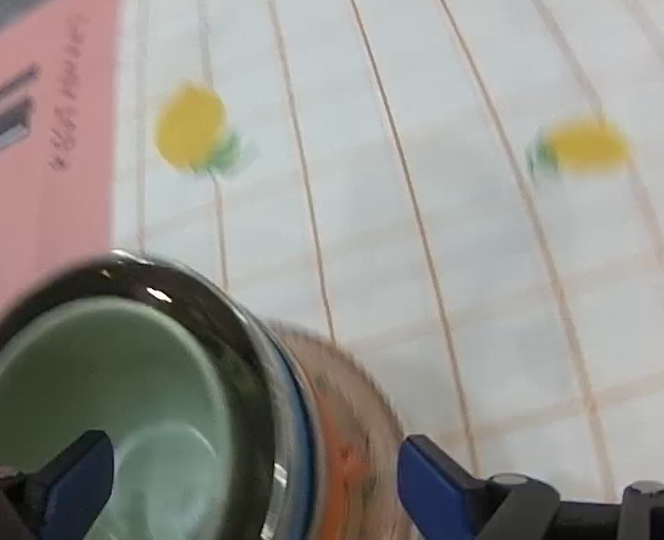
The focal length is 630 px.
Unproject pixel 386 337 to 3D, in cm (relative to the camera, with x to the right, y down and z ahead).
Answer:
(2.3, 2.9, 27.0)

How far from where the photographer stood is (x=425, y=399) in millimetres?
253

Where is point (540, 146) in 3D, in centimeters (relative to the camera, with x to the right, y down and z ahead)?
(9.8, -5.7, 28.1)

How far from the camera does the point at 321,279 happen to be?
0.293 m

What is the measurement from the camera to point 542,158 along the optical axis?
27.9 centimetres

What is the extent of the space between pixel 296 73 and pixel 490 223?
0.149 metres

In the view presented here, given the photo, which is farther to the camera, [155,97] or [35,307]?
[155,97]

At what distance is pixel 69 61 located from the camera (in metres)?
0.445

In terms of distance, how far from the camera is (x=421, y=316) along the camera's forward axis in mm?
269

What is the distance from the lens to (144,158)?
368 millimetres

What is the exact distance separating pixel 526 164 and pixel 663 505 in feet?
0.721

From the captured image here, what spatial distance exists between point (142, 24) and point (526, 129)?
0.961 feet

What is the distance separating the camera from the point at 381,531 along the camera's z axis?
22.2cm

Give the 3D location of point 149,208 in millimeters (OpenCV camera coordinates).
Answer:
(-102, -35, 348)

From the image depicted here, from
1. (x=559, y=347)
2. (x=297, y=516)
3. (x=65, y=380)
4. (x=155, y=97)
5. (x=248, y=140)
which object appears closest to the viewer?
(x=297, y=516)

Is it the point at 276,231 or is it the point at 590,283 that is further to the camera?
the point at 276,231

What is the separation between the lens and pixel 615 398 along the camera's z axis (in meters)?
0.227

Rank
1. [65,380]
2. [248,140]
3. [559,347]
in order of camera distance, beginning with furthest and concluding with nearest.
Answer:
[248,140] > [559,347] > [65,380]

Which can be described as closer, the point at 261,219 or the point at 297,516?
the point at 297,516

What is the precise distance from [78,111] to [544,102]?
12.11 inches

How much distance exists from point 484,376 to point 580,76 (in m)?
0.156

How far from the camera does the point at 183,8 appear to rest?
0.420 m

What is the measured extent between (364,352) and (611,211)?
125 millimetres
